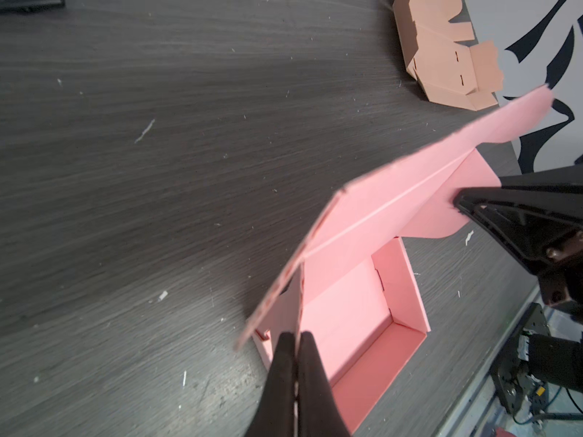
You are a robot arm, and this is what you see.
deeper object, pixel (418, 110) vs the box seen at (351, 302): Pixel (418, 110).
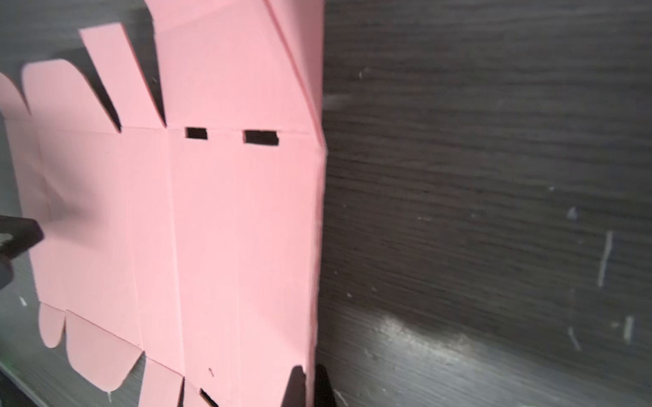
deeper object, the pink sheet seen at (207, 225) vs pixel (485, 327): The pink sheet seen at (207, 225).
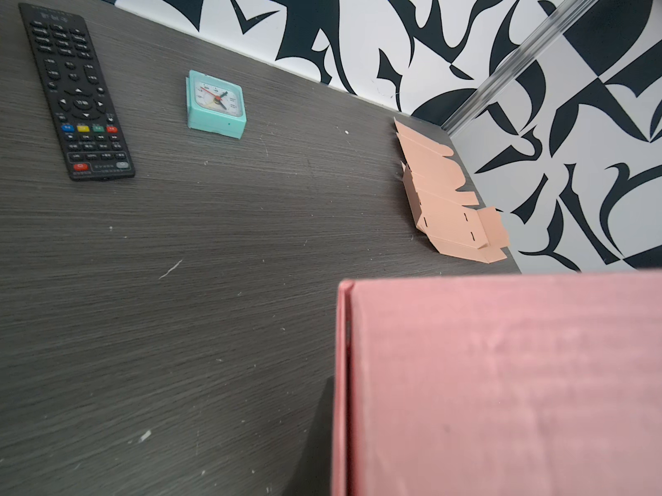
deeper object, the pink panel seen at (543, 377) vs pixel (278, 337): Pixel (278, 337).
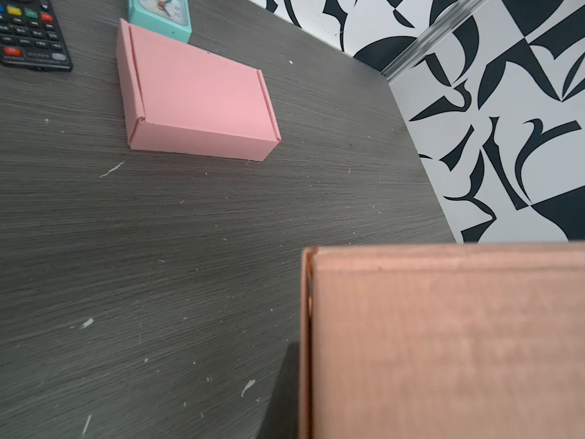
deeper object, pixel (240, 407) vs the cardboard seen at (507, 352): Pixel (240, 407).
